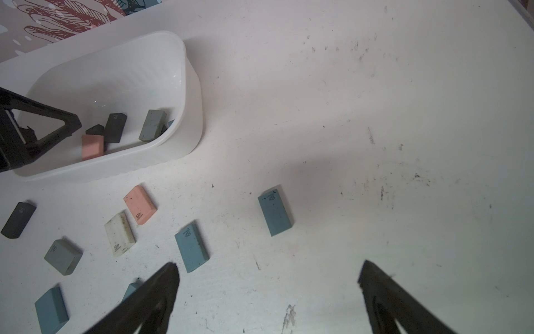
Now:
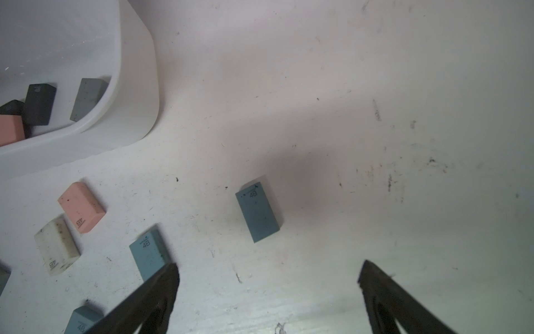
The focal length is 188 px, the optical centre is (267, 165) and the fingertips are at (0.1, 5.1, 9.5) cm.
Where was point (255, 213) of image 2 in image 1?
[273, 213]
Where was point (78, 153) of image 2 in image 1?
[141, 164]
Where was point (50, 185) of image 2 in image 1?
[117, 188]
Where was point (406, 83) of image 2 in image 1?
[395, 115]
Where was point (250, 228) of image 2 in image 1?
[268, 224]
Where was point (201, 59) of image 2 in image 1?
[234, 96]
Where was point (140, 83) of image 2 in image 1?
[194, 114]
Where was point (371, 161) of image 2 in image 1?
[366, 175]
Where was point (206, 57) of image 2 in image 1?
[238, 94]
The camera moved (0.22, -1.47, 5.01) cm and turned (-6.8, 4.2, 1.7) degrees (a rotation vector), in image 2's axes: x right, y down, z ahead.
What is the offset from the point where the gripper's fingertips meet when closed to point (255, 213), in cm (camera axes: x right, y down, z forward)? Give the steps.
Match in image 1: (273, 213)
Lens distortion: small
With the camera's turn undone = (273, 213) rotated by (6.8, -4.2, -1.7) degrees = (260, 190)
Disparity in y = 190 - 213 = -23 px
Pixels from centre = 190 - 165 = 25 px
Depth = (focal length * move down - pixels from centre * move ahead) / disparity = (188 * (-1.47) - 25 * 5.01) / (-23) = (-276.36 - 125.25) / (-23) = -401.61 / (-23) = 17.5 cm
Right of the camera: about -1.2 cm
Down from the camera: about 4.2 cm
Offset = (right, down, depth) - fingertips = (-1.2, 4.2, 17.5) - (0.1, 5.1, 9.5) = (-1.3, -0.9, 8.0) cm
Between the fingers? no
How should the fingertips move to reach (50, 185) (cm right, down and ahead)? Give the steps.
Match in image 1: (117, 188)
Lens distortion: small
With the camera's turn undone = (117, 188) rotated by (6.8, -4.2, -1.7) degrees = (95, 171)
Disparity in x = 95 - 50 = 45 px
Pixels from centre = 95 - 267 = -172 px
Depth = (focal length * move right - pixels from centre * move ahead) / disparity = (188 * 0.22 - (-172) * 5.01) / 45 = (41.36 - (-861.72)) / 45 = 903.08 / 45 = 20.1 cm
Right of the camera: about -23.4 cm
Down from the camera: about 2.1 cm
Offset = (right, down, depth) - fingertips = (-23.4, 2.1, 20.1) - (0.1, 5.1, 9.5) = (-23.5, -3.0, 10.6) cm
Between the fingers? no
